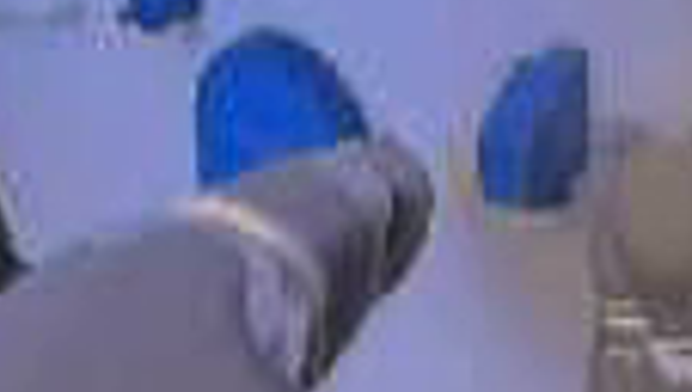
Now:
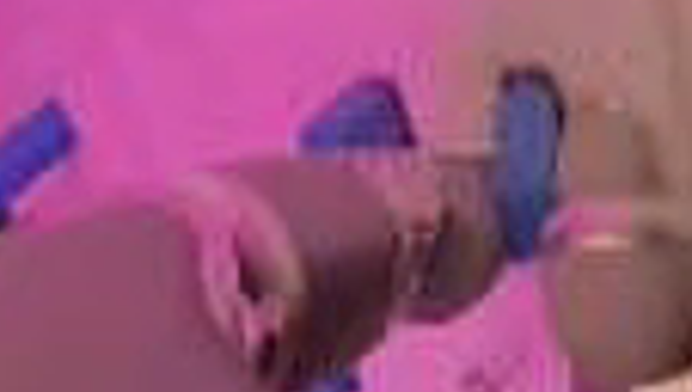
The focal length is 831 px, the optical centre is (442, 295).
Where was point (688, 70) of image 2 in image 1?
out of view
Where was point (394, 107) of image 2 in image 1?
out of view
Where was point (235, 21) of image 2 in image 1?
out of view
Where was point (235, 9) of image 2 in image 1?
out of view
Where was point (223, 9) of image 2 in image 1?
out of view
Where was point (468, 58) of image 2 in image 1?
out of view
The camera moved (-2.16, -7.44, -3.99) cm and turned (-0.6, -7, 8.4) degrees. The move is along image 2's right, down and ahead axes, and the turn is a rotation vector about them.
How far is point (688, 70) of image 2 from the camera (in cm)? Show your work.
In image 1: out of view, so can't triangulate
Depth by eye ≈ 12.3 cm
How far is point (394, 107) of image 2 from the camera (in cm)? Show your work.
In image 1: out of view, so can't triangulate
Depth by eye ≈ 15.5 cm
